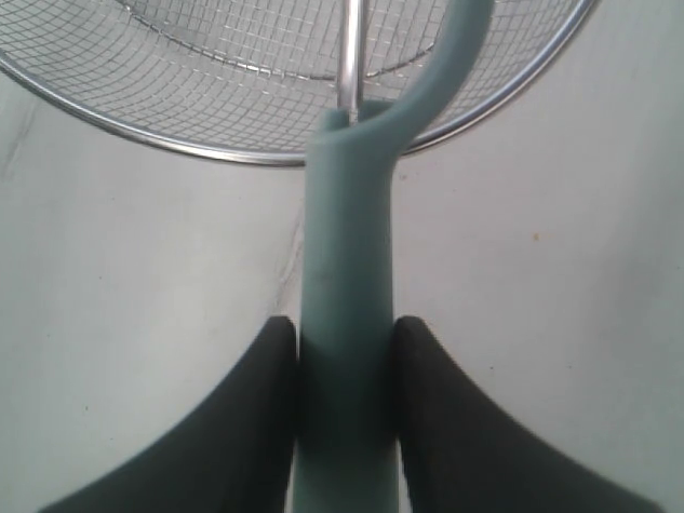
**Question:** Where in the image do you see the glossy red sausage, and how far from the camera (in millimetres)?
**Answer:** no glossy red sausage in view

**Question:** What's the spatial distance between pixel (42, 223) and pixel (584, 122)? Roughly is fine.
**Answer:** 289 millimetres

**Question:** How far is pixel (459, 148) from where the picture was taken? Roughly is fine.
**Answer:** 243 millimetres

